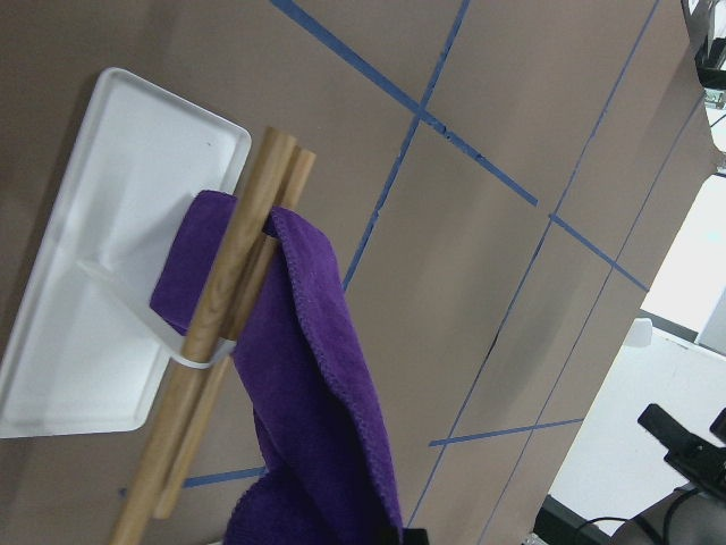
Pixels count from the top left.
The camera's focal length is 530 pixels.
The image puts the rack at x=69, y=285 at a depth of 33.6 cm.
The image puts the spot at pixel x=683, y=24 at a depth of 90.1 cm.
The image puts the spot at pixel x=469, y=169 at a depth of 61.0 cm.
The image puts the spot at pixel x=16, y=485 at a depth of 36.2 cm.
